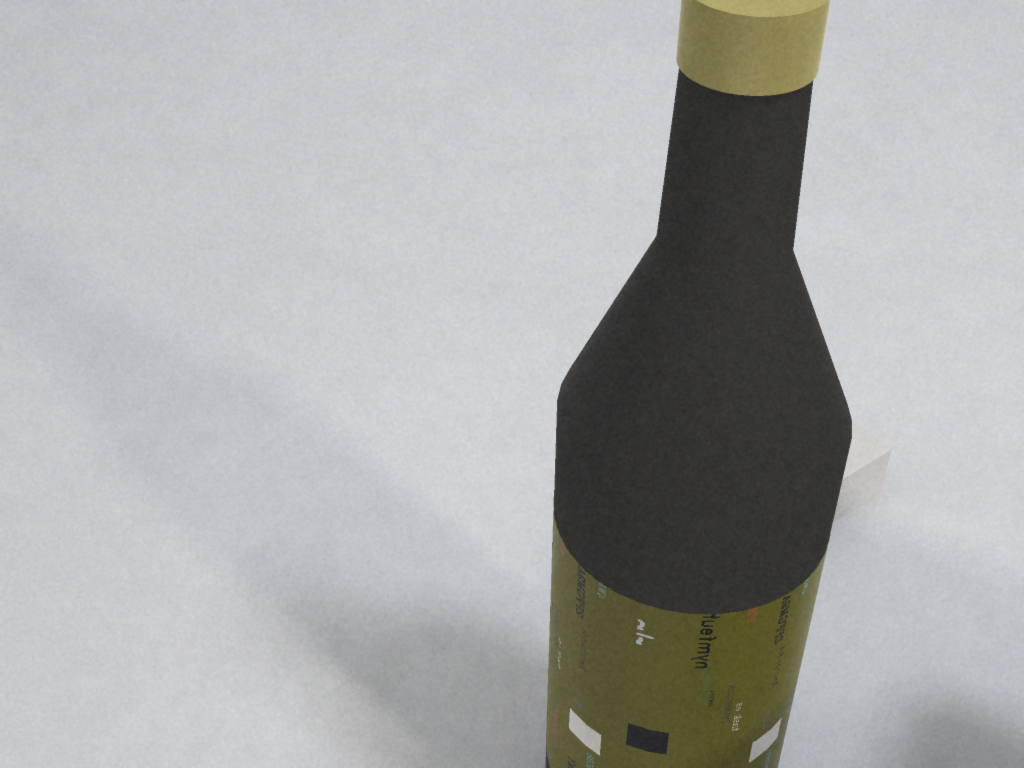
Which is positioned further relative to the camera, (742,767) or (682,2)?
(742,767)

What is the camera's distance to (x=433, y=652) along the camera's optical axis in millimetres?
518

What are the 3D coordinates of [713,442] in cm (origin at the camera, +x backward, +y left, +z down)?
(-31.1, -4.7, 1.4)

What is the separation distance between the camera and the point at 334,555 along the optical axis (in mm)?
556

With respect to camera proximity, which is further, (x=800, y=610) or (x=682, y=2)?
(x=800, y=610)

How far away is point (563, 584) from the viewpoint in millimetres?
367

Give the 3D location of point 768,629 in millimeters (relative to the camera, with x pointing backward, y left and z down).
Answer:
(-350, -67, 65)

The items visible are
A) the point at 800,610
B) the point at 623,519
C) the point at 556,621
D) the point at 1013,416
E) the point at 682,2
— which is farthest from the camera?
the point at 1013,416

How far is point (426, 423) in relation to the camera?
2.033ft

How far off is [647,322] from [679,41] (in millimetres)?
66

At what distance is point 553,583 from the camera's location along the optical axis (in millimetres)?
380

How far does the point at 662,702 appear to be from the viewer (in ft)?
1.20

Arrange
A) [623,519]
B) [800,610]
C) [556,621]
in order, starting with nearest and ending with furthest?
[623,519] < [800,610] < [556,621]

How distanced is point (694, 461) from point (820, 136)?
55.9cm

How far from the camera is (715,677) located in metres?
0.36

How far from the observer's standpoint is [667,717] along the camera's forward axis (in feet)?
1.21

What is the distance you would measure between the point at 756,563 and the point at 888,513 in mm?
267

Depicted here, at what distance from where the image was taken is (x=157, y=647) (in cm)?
51.9

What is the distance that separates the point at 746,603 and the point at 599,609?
0.130 feet

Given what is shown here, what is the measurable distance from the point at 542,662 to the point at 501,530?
2.83 inches

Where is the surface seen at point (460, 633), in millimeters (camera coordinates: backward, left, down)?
(-525, 20, 98)

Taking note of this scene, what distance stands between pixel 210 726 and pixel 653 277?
27.6cm

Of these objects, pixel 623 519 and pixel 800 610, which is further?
pixel 800 610
